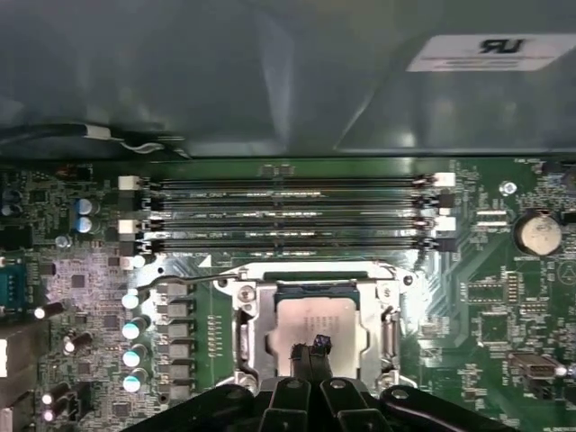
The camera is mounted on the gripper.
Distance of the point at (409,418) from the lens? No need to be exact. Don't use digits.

Ten centimetres.

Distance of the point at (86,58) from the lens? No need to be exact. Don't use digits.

Eight centimetres.

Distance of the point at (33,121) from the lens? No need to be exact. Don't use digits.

Thirteen centimetres.

